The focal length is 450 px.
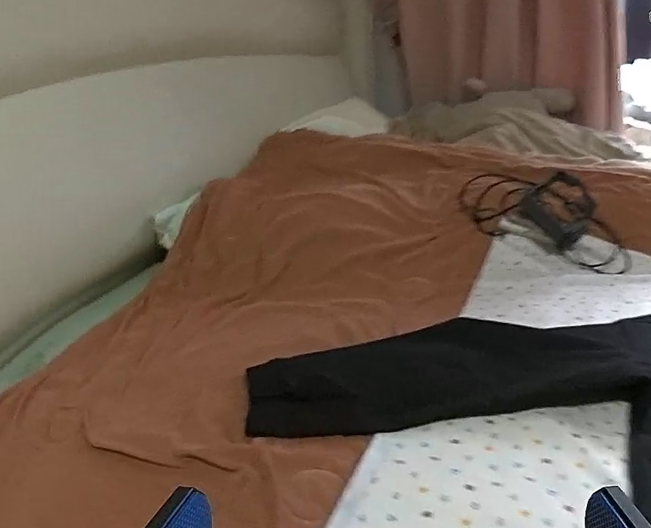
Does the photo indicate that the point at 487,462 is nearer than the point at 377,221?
Yes

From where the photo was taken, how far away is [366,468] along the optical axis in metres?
0.340

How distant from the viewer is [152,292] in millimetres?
711

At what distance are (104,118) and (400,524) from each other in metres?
0.827

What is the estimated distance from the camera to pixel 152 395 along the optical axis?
0.468m

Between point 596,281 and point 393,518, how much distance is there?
55.5 cm

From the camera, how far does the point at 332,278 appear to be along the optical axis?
678 mm

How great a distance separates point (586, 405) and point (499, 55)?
56.60 inches

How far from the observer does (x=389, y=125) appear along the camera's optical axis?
1450mm

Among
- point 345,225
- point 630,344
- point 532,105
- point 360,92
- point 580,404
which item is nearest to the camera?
point 580,404

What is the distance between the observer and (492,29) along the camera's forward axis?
1398mm

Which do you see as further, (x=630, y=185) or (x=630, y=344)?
(x=630, y=185)

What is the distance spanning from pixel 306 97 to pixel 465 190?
2.340 ft

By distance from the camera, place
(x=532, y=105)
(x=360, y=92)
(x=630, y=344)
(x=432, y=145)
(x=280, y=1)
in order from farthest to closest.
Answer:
(x=360, y=92) > (x=532, y=105) > (x=280, y=1) > (x=432, y=145) > (x=630, y=344)

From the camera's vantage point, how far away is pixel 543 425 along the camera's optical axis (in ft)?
1.182

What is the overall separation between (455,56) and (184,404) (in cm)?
151.7

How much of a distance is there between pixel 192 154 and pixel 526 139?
76.9 cm

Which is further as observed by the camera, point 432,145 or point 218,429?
point 432,145

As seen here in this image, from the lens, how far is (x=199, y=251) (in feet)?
2.450

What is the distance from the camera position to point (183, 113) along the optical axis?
3.019 ft

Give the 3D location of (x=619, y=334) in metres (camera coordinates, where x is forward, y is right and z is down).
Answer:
(0.487, 0.377, 0.076)

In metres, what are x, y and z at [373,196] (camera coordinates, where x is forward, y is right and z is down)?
(0.775, 0.081, -0.119)

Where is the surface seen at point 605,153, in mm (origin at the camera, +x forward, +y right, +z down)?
(1043, 741, -344)
